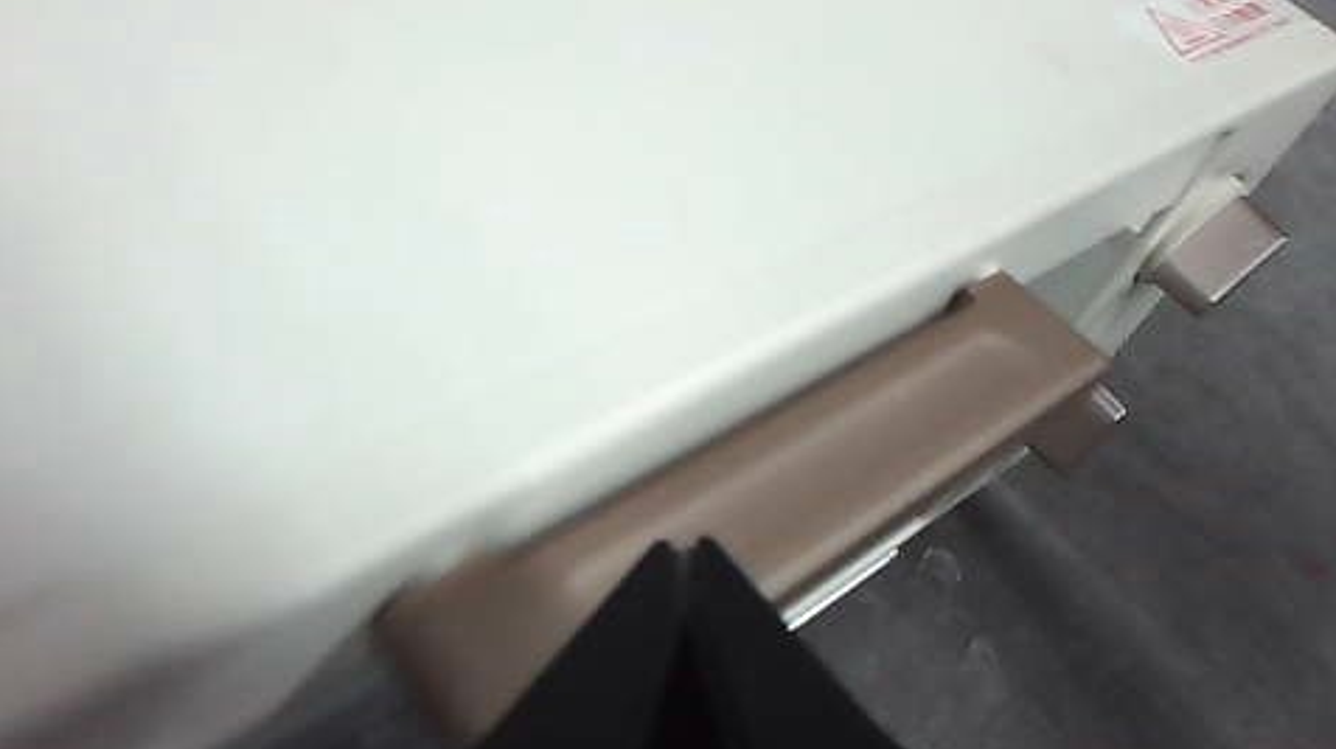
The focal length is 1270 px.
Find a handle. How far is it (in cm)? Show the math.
Pixel: (806, 478)
Opposite edges: (713, 443), (796, 599)
Span in pixels = √((796 − 713)² + (599 − 443)²) = 177 px
Actual span ≈ 2.6 cm
Depth = focal length × actual span / span in pixels = 1270 × 2.6 / 177 = 18.7 cm
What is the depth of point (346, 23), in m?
0.214
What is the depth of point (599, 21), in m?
0.236
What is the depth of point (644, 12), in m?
0.242
